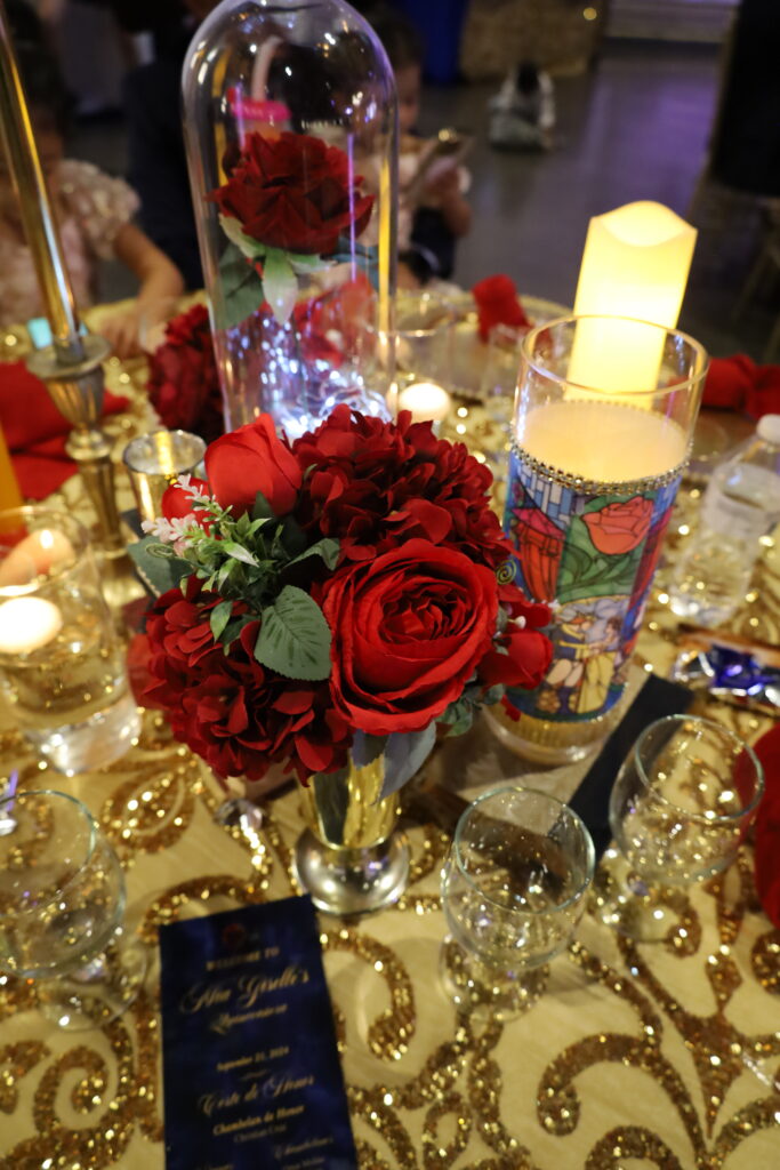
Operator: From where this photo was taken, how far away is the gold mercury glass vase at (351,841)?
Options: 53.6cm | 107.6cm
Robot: 53.6cm
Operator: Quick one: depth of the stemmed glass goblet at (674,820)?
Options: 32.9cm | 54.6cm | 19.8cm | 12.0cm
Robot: 54.6cm
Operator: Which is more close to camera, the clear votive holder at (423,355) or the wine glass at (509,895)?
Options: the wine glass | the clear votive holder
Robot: the wine glass
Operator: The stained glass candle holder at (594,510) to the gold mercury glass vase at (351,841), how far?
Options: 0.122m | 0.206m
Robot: 0.206m
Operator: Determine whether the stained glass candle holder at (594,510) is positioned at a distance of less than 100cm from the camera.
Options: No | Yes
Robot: Yes
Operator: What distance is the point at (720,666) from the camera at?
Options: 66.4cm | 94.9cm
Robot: 66.4cm
